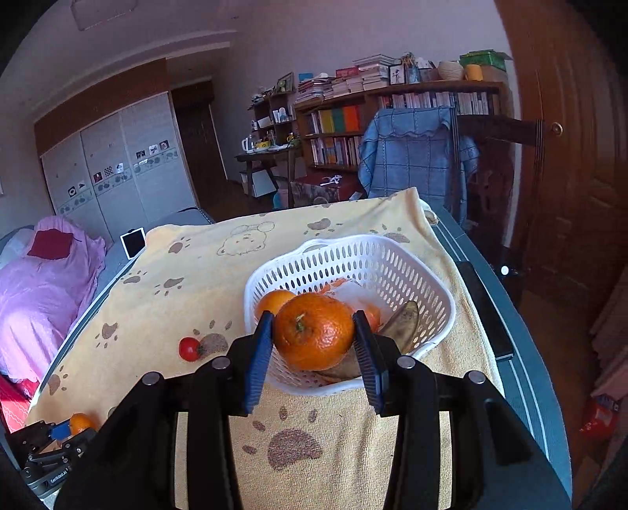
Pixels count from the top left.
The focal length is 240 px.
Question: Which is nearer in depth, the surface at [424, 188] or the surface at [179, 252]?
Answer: the surface at [179, 252]

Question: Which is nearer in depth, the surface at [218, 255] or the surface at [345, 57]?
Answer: the surface at [218, 255]

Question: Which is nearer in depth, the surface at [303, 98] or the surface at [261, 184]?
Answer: the surface at [303, 98]

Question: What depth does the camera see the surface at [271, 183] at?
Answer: 3.14 metres

